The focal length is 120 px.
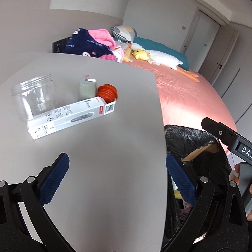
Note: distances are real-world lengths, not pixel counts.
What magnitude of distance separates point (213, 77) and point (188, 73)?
1.353m

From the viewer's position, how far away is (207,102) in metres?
1.137

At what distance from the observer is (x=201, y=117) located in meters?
0.939

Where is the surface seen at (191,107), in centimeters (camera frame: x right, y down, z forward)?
(59.4, -16.0, 95.0)

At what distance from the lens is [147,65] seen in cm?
127.4

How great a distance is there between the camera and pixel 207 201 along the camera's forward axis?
4.6cm

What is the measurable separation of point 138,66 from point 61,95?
114.2 centimetres

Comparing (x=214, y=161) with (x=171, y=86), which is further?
(x=171, y=86)

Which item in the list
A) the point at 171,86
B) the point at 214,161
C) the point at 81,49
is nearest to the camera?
the point at 214,161

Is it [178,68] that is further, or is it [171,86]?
[178,68]

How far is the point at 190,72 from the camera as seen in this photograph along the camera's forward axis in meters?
1.489

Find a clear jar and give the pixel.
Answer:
[33,98]

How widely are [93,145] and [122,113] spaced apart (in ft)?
0.314

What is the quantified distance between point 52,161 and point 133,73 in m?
0.366

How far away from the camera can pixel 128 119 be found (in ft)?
0.795

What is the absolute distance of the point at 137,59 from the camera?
130.7 centimetres

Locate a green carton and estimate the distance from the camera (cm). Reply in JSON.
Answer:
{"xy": [87, 88], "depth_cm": 19.2}

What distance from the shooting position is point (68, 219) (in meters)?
0.105

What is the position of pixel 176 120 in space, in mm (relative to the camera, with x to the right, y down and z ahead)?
(441, -46, 966)
